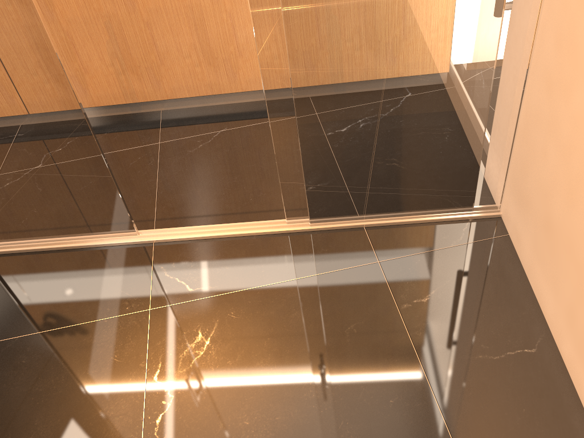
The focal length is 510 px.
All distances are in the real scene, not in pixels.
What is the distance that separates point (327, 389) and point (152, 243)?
116 cm

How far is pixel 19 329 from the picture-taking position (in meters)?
2.15

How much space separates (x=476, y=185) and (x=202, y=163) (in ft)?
4.95

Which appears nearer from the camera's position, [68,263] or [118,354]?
[118,354]

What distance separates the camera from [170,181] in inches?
111

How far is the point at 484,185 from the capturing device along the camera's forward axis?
7.23ft

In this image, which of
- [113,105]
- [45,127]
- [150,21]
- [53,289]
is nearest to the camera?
[45,127]

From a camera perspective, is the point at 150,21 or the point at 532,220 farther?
the point at 150,21

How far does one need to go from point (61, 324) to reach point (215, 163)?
1202 mm

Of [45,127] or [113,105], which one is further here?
[113,105]

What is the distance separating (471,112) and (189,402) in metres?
1.52

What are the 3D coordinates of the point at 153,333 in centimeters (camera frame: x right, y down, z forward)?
(-56, 47, 205)

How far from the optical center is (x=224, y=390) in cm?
182

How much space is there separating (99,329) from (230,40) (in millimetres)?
1868

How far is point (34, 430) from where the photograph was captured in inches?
70.7

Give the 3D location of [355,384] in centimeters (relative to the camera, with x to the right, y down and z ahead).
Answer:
(22, 58, 178)

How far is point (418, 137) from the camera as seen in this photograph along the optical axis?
2.05 m

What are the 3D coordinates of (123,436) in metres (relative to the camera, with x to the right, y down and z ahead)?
(-0.58, 0.75, 1.74)

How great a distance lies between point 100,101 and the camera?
3359 millimetres

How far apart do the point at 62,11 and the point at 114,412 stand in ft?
7.69

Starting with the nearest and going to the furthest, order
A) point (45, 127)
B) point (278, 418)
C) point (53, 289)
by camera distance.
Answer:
point (278, 418), point (45, 127), point (53, 289)

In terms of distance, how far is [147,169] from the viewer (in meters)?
2.94

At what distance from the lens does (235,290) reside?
217 cm
